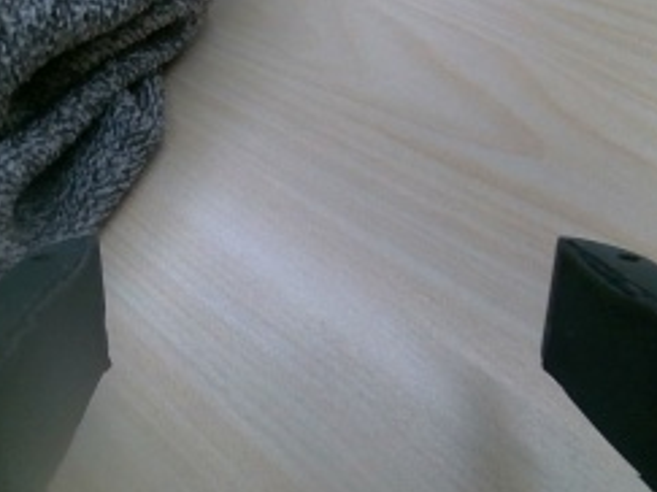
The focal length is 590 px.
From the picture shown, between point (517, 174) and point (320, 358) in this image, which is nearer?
point (320, 358)

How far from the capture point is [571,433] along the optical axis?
0.415 ft

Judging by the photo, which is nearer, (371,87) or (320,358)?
(320,358)

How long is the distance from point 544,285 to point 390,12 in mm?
101

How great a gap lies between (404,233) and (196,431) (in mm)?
68

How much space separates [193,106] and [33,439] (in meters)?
0.122

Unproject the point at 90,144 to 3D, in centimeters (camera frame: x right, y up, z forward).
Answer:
(-6.4, 2.7, 15.1)

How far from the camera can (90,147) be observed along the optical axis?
15.1 centimetres

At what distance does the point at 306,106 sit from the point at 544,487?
4.43 inches

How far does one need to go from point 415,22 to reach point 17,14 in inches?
4.61

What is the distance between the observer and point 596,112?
16.8 cm

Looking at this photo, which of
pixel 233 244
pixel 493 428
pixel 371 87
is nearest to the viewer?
pixel 493 428

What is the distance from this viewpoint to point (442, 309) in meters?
0.140

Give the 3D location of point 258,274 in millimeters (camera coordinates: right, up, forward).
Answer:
(-18, -7, 145)

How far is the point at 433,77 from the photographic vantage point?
0.575 ft

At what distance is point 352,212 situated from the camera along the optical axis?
0.153m

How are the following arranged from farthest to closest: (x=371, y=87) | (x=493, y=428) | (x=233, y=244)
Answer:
(x=371, y=87) → (x=233, y=244) → (x=493, y=428)

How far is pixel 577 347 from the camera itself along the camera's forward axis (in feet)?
0.299

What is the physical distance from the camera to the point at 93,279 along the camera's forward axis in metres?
0.090

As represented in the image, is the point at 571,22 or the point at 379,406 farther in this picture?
the point at 571,22

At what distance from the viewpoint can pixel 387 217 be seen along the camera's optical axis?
0.152 m

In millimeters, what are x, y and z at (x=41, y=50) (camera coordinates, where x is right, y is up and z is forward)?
(-65, 44, 126)

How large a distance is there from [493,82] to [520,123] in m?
0.016
